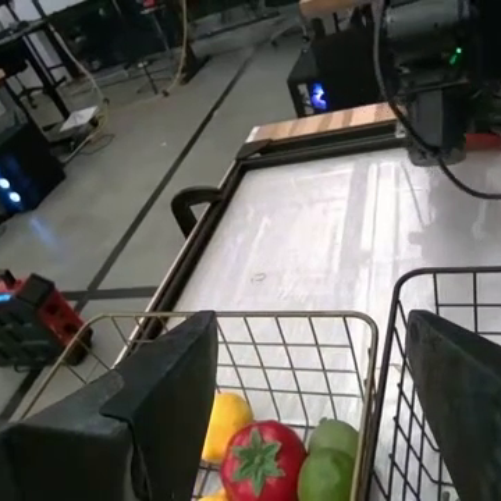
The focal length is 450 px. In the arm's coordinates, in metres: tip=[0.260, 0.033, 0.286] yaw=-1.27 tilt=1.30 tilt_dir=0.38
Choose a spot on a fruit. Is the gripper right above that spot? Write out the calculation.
Fruit: at (230, 412)
Where the gripper would land: below the image
Error right in the image ≈ -0.120 m
Error up in the image ≈ 0.162 m
Image right, in the arm's axes = (cos(yaw), sin(yaw)) = (cos(-1.27), sin(-1.27)) = (0.296, -0.955)
Image up, in the arm's axes = (-sin(yaw), cos(yaw)) = (0.955, 0.296)
Move = error right × image right + error up × image up = -0.120 × (0.296, -0.955) + 0.162 × (0.955, 0.296) = (0.119, 0.163) m
Goal = tip + move = (0.260, 0.033) + (0.119, 0.163) = (0.379, 0.196) m
Length of the move = √(0.119² + 0.163²) = 0.202 m
Lined up (within 0.02 m)? 0.202 ≥ 0.02, so no
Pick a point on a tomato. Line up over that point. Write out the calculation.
Tomato: at (267, 451)
Where the gripper would land: below the image
Error right in the image ≈ -0.080 m
Error up in the image ≈ 0.107 m
Image right, in the arm's axes = (cos(yaw), sin(yaw)) = (cos(-1.27), sin(-1.27)) = (0.296, -0.955)
Image up, in the arm's axes = (-sin(yaw), cos(yaw)) = (0.955, 0.296)
Move = error right × image right + error up × image up = -0.080 × (0.296, -0.955) + 0.107 × (0.955, 0.296) = (0.079, 0.108) m
Goal = tip + move = (0.260, 0.033) + (0.079, 0.108) = (0.339, 0.141) m
Length of the move = √(0.079² + 0.108²) = 0.134 m
Lined up before moving (within 0.02 m)? 0.134 ≥ 0.02, so no
